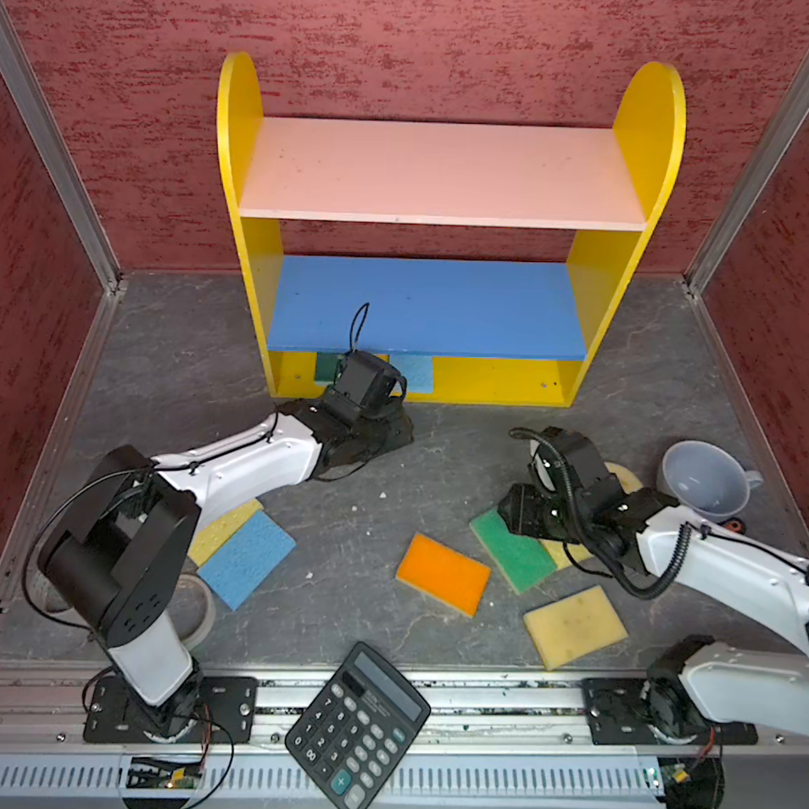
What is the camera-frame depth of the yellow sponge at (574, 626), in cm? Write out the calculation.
Real span ≈ 11.7 cm
Edges: (534, 642), (615, 610)
Apparent span = √((615 - 534)² + (642 - 610)²) = 87 px
Focal length ≈ 610 px
Distance from the camera = focal length × real span / apparent span = 610 × 11.7 / 87 = 82.0 cm
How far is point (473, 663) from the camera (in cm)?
79.3
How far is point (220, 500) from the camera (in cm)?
52.7
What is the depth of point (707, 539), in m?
0.565
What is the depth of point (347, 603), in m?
0.837
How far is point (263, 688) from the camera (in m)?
0.786
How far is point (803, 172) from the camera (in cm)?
98.2
